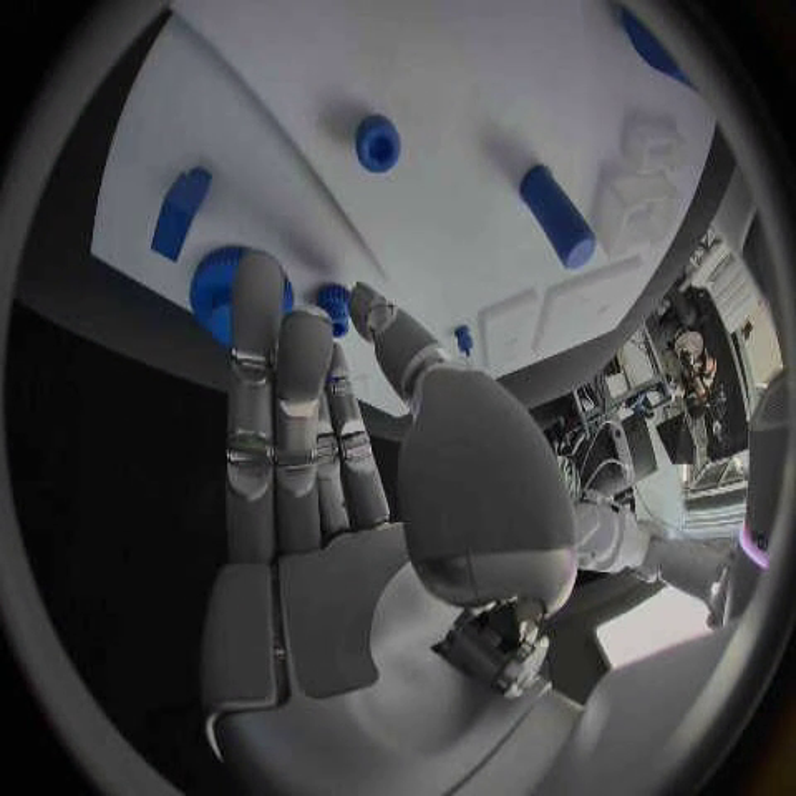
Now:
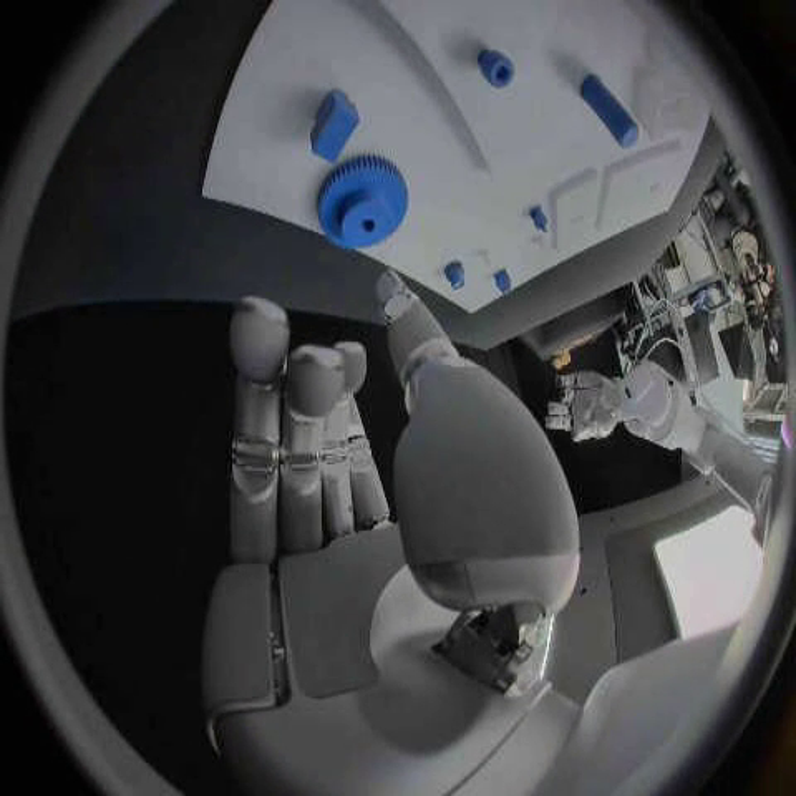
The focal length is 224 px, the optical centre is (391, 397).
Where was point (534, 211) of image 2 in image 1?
[459, 331]
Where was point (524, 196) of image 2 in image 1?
[446, 314]
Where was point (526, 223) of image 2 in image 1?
[449, 342]
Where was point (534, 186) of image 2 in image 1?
[458, 304]
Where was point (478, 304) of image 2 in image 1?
[399, 413]
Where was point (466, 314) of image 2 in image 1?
[388, 419]
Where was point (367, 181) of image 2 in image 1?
[229, 280]
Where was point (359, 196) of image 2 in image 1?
[218, 297]
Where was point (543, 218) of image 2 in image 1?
[468, 339]
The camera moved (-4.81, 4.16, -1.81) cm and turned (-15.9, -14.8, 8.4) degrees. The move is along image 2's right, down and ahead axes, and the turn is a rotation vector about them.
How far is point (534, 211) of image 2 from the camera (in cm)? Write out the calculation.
Same point in image 1: (459, 331)
Lens distortion: too large to triangulate
Depth: about 15.9 cm
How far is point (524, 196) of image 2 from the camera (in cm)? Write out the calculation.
Same point in image 1: (446, 314)
Lens distortion: too large to triangulate
Depth: about 14.7 cm
